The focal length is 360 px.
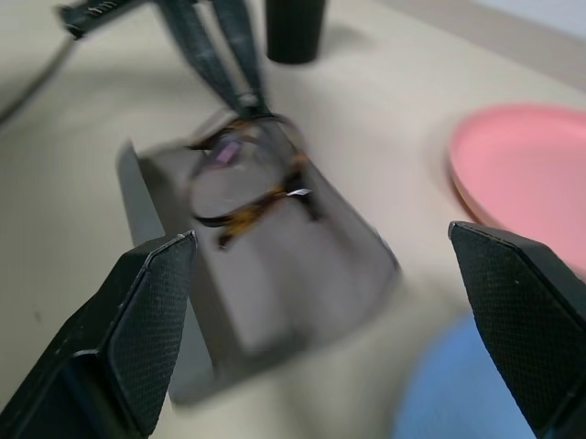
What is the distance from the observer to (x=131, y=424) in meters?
0.063

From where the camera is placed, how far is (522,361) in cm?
7.1

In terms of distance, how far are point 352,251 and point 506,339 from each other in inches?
5.07

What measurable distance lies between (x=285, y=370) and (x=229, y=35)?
0.475 feet

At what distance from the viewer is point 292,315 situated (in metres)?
0.175

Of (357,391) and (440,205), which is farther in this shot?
(440,205)

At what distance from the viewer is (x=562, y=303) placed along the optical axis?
0.061m

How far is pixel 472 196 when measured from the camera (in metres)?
0.243

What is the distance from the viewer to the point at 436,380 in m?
0.147

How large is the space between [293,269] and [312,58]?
11.74 inches

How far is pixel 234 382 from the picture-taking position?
0.154 m

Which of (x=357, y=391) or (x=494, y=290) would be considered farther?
(x=357, y=391)

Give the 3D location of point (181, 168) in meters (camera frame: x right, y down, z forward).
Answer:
(-0.062, -0.030, 0.212)

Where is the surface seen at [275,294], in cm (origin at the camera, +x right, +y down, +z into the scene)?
(-0.7, 3.7, 18.0)

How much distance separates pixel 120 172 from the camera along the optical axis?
214mm

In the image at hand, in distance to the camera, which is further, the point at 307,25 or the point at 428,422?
the point at 307,25

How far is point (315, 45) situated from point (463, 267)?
36.5cm

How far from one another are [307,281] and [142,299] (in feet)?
0.422

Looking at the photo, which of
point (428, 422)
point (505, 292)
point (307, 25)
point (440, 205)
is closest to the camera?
point (505, 292)

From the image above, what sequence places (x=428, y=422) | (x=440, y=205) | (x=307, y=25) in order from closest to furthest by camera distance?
(x=428, y=422)
(x=440, y=205)
(x=307, y=25)

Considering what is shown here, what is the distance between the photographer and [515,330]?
73mm

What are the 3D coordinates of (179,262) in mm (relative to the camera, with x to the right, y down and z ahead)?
(-27, 11, 89)
